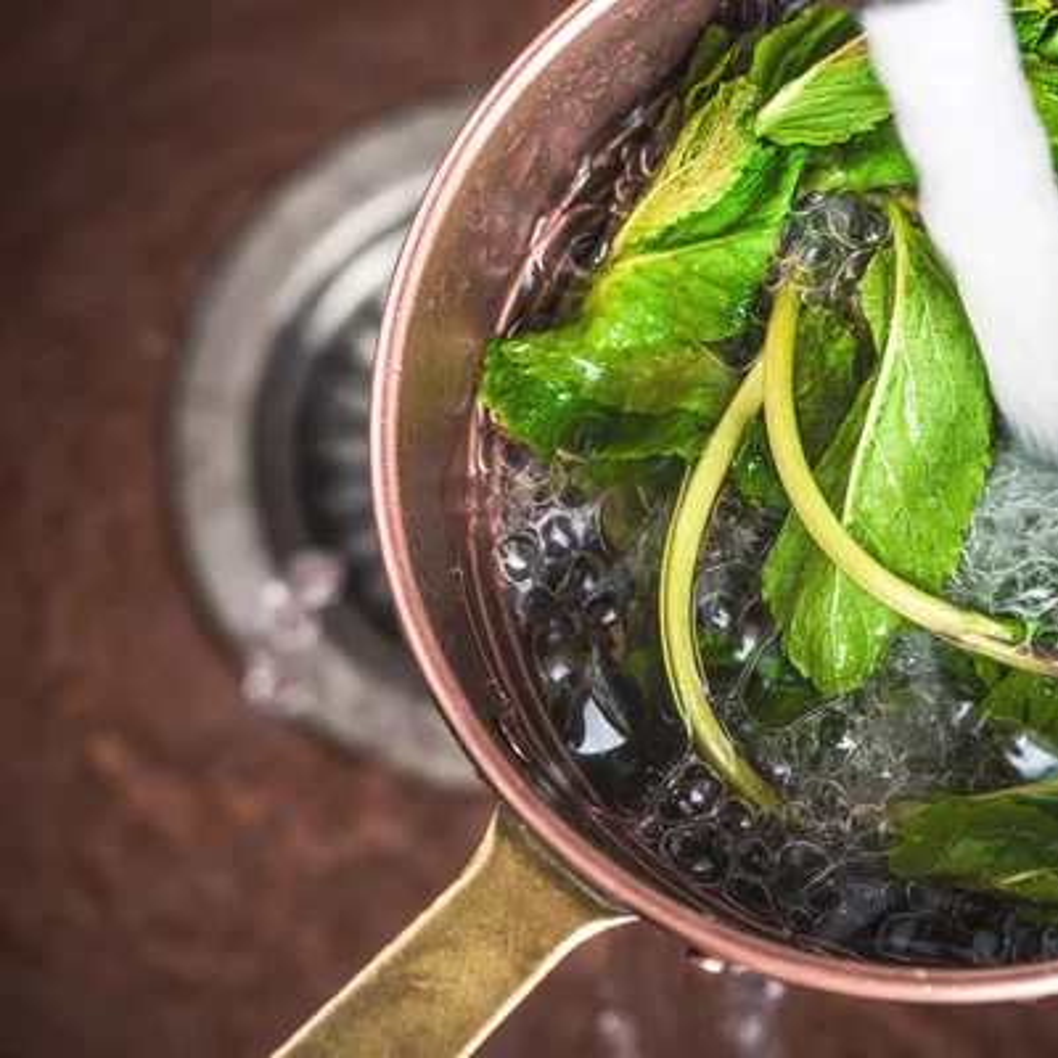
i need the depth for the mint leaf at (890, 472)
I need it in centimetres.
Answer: Somewhere near 27 centimetres.
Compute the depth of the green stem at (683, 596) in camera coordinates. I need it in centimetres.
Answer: The green stem at (683, 596) sits about 28 centimetres away.
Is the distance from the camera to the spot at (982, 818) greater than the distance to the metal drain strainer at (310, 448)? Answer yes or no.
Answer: No
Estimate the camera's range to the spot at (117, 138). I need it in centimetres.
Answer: Looks like 42 centimetres.
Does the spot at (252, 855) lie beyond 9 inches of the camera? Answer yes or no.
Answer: Yes
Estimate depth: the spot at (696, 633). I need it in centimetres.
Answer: It's about 28 centimetres away.
